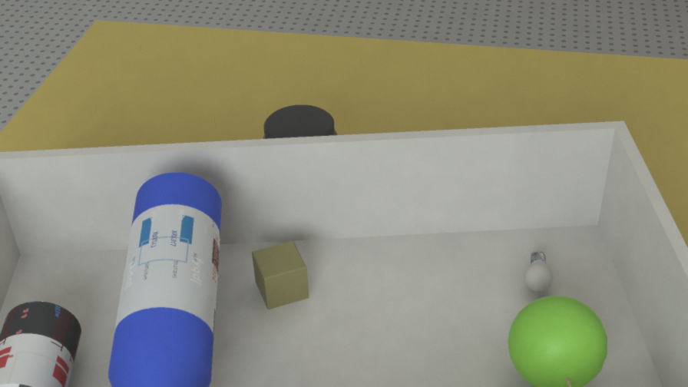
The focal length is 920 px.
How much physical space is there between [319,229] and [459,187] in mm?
144

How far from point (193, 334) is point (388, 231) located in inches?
11.39

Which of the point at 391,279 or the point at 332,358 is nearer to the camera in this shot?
the point at 332,358

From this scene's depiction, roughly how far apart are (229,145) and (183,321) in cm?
21.6

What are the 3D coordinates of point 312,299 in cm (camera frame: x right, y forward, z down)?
(-3.0, 85.2, 9.9)

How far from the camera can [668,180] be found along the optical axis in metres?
0.981

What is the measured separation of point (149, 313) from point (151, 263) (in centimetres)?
5.1

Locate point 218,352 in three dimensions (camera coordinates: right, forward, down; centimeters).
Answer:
(-11.0, 80.5, 13.9)

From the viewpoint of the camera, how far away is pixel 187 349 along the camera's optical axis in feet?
2.194

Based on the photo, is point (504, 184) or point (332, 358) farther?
point (504, 184)

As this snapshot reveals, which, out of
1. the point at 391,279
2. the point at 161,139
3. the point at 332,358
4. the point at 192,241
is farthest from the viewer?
the point at 161,139

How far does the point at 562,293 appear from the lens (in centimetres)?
84.8

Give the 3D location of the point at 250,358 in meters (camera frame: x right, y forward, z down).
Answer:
(-0.081, 0.798, 0.143)

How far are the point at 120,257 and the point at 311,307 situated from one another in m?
0.205

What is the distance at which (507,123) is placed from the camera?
1075 mm

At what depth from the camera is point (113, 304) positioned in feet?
2.808

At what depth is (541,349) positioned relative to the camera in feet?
2.344

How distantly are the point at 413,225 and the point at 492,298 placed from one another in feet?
0.377

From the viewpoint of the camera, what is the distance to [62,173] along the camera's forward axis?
0.856 meters

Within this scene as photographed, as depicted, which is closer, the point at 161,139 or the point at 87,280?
the point at 87,280

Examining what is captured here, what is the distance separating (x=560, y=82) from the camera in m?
1.141

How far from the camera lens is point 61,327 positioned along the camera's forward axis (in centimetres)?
76.2

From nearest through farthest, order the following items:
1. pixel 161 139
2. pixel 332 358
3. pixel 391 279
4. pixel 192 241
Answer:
pixel 192 241, pixel 332 358, pixel 391 279, pixel 161 139
